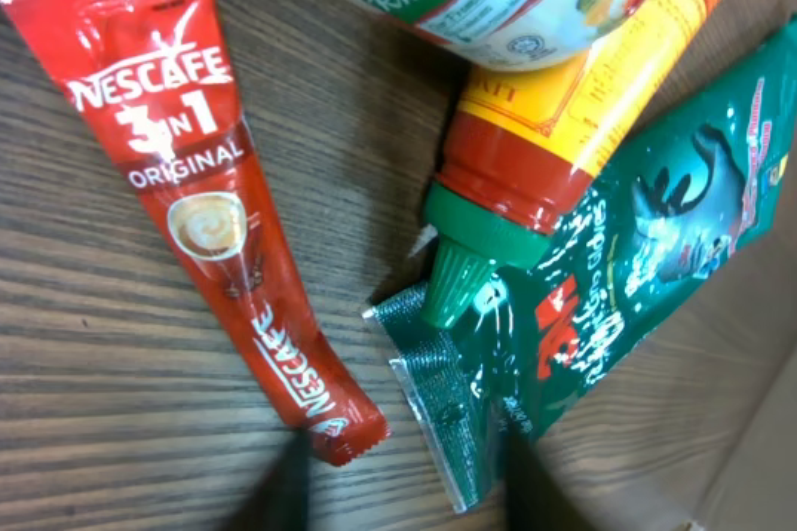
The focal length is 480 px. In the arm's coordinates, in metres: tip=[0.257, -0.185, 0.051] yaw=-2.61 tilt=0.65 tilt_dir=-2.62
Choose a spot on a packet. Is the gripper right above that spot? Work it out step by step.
Packet: at (676, 206)
Spot straight below the gripper: (298, 313)
Offset right in the picture ≈ 0.202 m
Offset up in the picture ≈ -0.008 m (as if seen from straight overhead; perspective puts the point's pixel above the landing spot)
Picture right, in the arm's axes = (cos(yaw), sin(yaw)) = (cos(-2.61), sin(-2.61)) = (-0.862, -0.507)
Picture up, in the arm's axes = (-sin(yaw), cos(yaw)) = (0.507, -0.862)
Move = offset right × picture right + offset up × picture up = 0.202 × (-0.862, -0.507) + (-0.008) × (0.507, -0.862) = (-0.178, -0.096) m
Target = tip + move = (0.257, -0.185) + (-0.178, -0.096) = (0.079, -0.281) m
Distance to move = √((-0.178)² + (-0.096)²) = 0.202 m
Lined up (within 0.02 m)? 0.202 ≥ 0.02, so no
